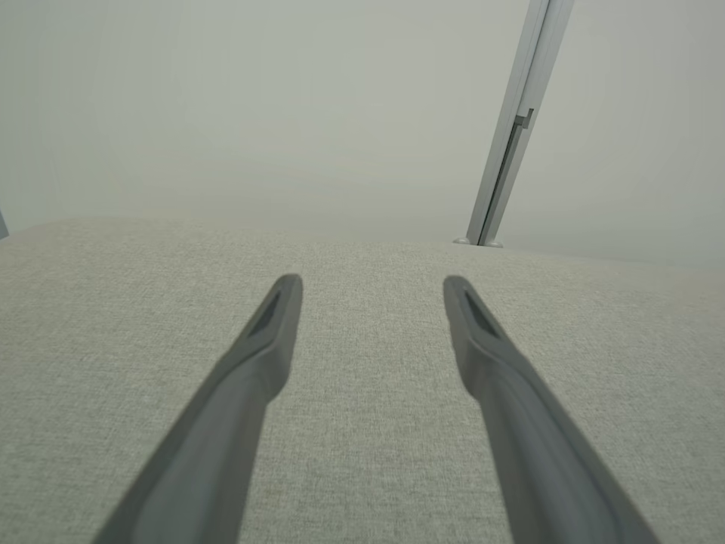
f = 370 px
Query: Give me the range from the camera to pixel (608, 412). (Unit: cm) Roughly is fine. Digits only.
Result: 24
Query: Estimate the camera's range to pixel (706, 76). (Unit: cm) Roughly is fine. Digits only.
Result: 58
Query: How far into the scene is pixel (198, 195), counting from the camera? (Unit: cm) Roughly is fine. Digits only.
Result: 73
